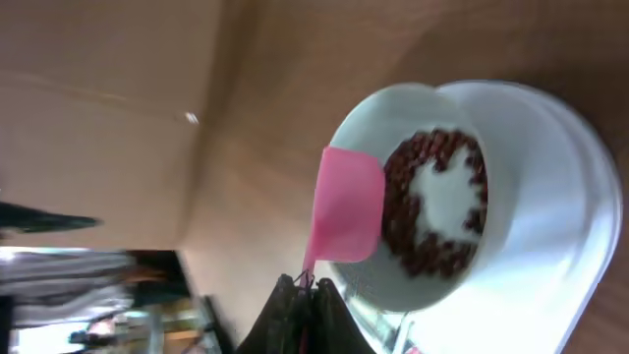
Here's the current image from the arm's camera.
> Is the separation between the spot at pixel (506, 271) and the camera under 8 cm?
Nope.
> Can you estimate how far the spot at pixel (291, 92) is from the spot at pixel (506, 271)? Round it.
About 37 cm.
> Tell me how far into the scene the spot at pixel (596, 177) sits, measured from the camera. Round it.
About 14 cm.
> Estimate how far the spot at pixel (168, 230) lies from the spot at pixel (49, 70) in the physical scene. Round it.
About 50 cm.
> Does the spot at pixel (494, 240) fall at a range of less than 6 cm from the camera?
Nope.
